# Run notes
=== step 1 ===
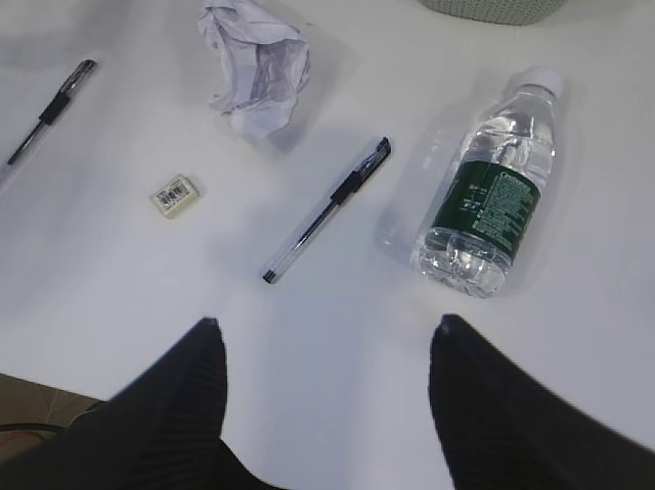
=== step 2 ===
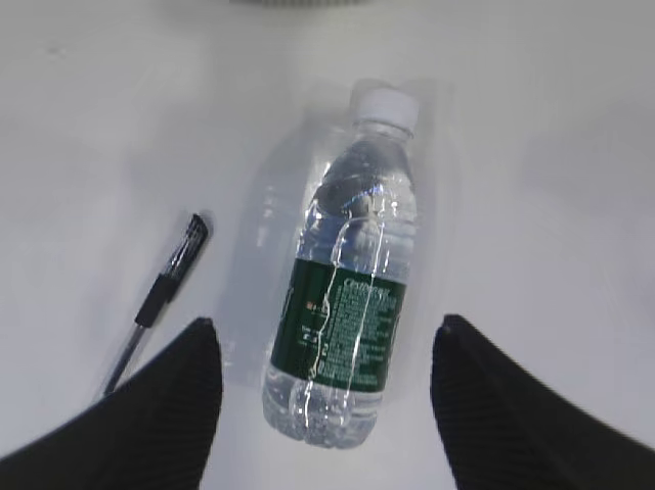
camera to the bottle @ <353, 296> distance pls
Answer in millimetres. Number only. 236
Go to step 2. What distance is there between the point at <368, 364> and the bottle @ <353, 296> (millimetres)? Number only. 33
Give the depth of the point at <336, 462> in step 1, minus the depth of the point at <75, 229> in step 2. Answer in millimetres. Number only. 56
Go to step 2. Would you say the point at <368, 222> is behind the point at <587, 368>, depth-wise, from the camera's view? no
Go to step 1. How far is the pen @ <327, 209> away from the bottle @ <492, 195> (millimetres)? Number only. 126
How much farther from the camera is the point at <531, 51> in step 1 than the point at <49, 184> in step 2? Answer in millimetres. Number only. 128
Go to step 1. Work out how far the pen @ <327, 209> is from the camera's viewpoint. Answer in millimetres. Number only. 397
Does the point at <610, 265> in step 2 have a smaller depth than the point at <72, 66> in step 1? yes
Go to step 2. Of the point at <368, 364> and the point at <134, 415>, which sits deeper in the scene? point at <368, 364>
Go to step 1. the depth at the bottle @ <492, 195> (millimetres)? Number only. 334
